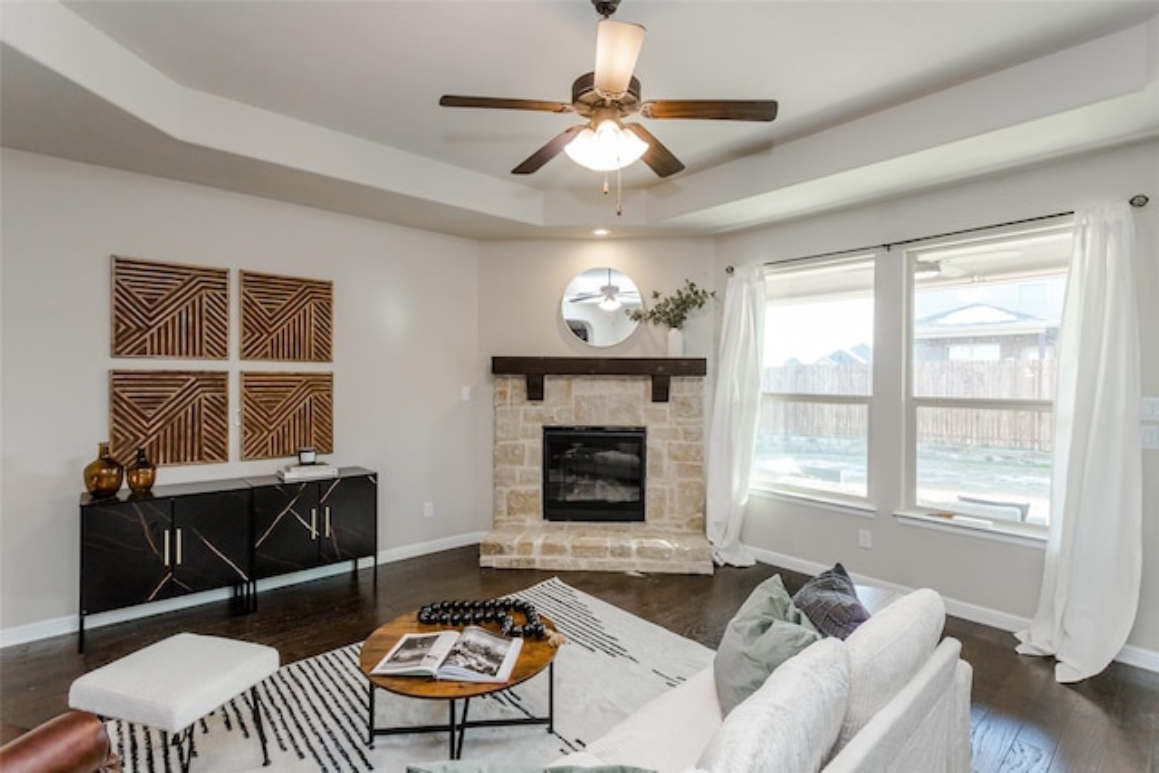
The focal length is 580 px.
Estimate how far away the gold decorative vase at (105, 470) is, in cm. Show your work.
Opposite edges: (103, 442), (103, 498)
Physical span ≈ 29.8 cm
Span in the image = 498 - 442 = 56 px
Depth = focal length · physical span / span in the image = 580 · 29.8 / 56 = 308.6 cm
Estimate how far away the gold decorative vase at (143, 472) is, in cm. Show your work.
Opposite edges: (141, 447), (141, 497)
Physical span ≈ 27.4 cm
Span in the image = 497 - 447 = 50 px
Depth = focal length · physical span / span in the image = 580 · 27.4 / 50 = 317.8 cm
